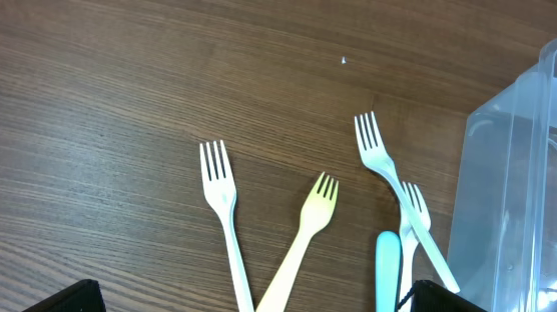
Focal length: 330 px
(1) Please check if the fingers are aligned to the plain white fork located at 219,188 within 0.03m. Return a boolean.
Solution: false
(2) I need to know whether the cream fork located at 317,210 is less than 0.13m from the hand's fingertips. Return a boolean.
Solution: false
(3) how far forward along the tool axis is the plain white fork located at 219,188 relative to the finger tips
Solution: Projected onto the approach axis, the distance from the fingertips to the plain white fork located at 219,188 comes to 0.173m.
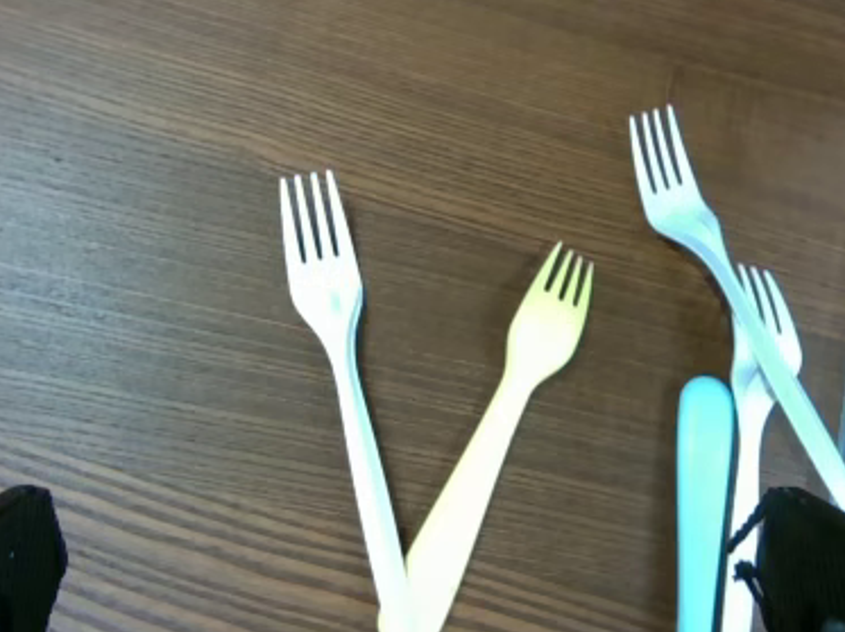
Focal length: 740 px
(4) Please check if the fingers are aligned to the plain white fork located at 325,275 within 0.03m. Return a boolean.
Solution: false
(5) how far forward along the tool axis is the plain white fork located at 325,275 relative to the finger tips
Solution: Projected onto the approach axis, the distance from the fingertips to the plain white fork located at 325,275 comes to 0.174m.
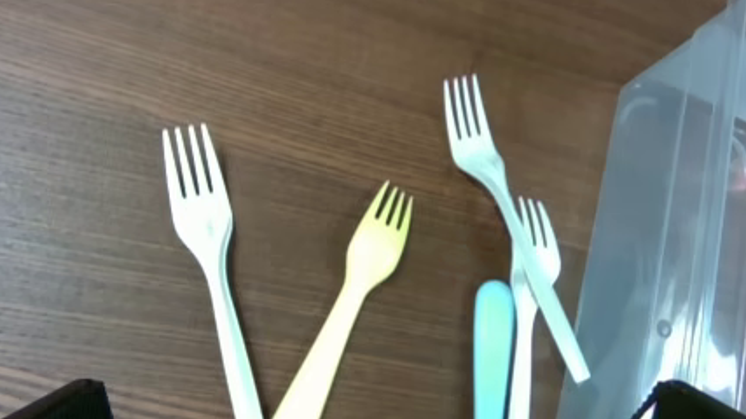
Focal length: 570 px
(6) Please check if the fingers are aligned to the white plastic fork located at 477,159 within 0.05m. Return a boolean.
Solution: false
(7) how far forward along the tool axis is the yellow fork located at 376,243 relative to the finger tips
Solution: Projected onto the approach axis, the distance from the fingertips to the yellow fork located at 376,243 comes to 0.172m.
